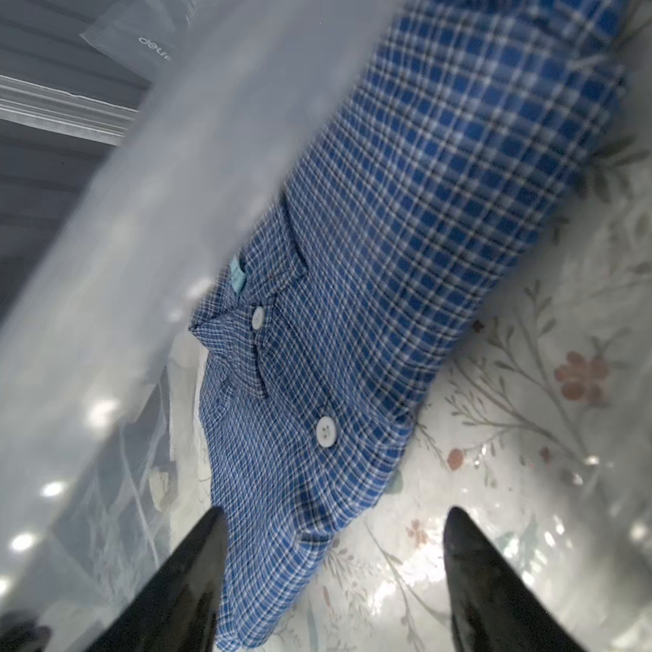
Estimate the left/right move needed to align the gripper with the blue checked shirt @ <397, 226>. I need it in meters. right by 0.019
What's the distance to the blue checked shirt @ <397, 226> from the camera position (meters)? Just the number. 0.132
